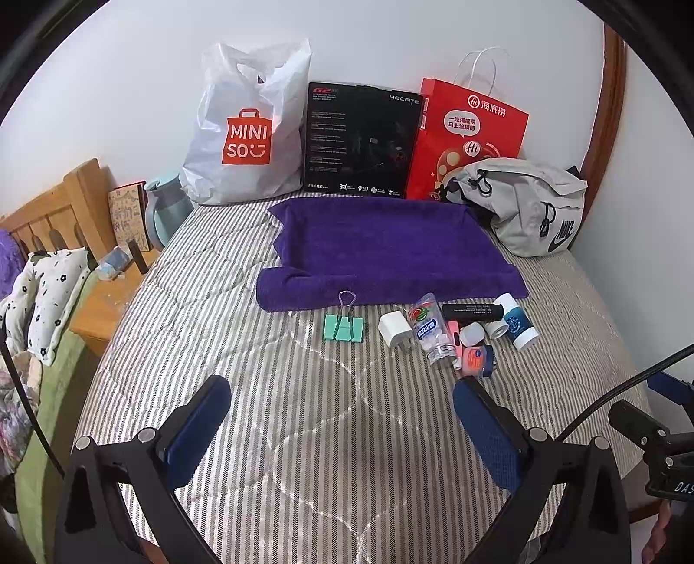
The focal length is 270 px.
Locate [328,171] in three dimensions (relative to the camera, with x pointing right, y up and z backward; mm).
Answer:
(-30, 259, -487)

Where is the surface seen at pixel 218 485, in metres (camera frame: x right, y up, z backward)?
(-0.107, -0.159, -0.170)

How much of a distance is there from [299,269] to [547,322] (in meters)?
0.39

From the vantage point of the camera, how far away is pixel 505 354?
0.941ft

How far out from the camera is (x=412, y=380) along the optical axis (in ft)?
0.85

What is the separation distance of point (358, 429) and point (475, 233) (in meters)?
0.38

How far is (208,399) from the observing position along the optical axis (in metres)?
0.09

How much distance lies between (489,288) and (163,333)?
1.429 ft

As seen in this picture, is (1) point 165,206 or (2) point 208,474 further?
(1) point 165,206

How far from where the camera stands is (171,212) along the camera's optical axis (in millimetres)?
466

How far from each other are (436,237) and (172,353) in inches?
17.12

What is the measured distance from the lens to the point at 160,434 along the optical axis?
2.43 inches

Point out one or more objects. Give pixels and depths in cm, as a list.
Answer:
- flat purple terry towel (386, 247): 40.0 cm
- black rectangular bar (472, 311): 28.9 cm
- grey-and-white striped quilted cover (304, 412): 22.8 cm
- mint-green metal binder clip (344, 326): 28.5 cm
- white plastic charger cube (395, 330): 27.2 cm

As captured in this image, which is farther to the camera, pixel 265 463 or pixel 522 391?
pixel 522 391

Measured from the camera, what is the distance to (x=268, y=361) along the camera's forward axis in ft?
0.87

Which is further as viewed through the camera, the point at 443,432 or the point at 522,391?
the point at 522,391

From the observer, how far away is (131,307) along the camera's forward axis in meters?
0.29

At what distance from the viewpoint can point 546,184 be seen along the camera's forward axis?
1.142 ft
